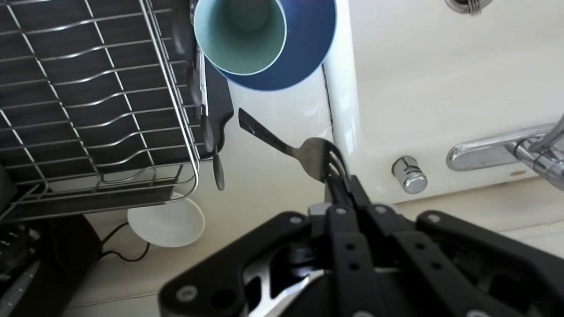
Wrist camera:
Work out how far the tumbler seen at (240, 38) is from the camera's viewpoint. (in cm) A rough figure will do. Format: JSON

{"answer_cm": 43}

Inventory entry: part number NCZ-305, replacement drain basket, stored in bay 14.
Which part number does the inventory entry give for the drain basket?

NCZ-305

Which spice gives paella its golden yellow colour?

Saffron

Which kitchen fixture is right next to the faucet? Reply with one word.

Sink

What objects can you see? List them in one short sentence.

I can see a wire dish rack, a fork, a green cup, a blue round dish, a white dish, a sink and a faucet.

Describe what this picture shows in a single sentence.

A black gripper is at a fork on a pale kitchen counter, between a wire rack and a white sink.

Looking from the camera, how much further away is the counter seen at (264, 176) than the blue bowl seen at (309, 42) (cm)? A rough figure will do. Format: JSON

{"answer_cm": 14}

